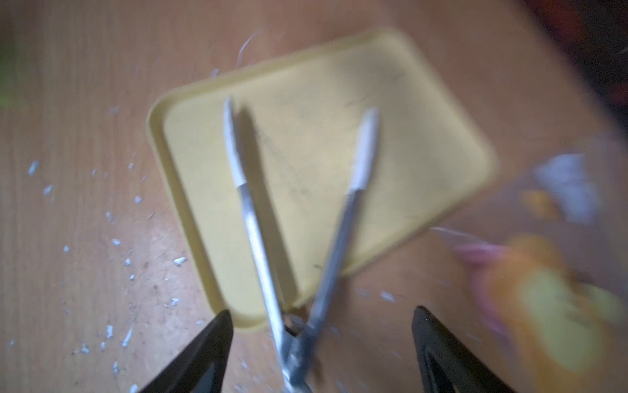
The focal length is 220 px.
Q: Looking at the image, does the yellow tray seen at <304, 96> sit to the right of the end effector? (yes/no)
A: no
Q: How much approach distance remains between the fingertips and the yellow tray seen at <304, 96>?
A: Something like 21.4 cm.
